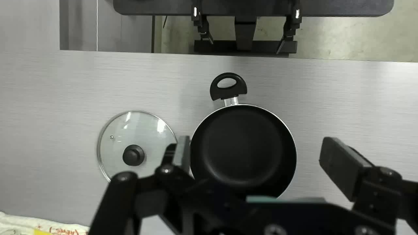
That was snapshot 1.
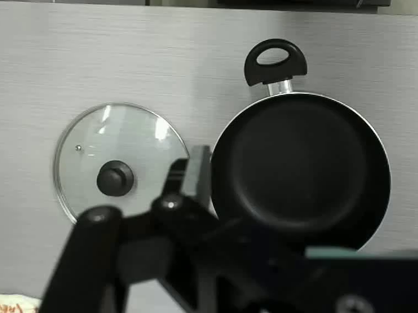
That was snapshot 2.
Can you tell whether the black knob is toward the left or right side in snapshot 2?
Left.

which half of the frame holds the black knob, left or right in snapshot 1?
Left.

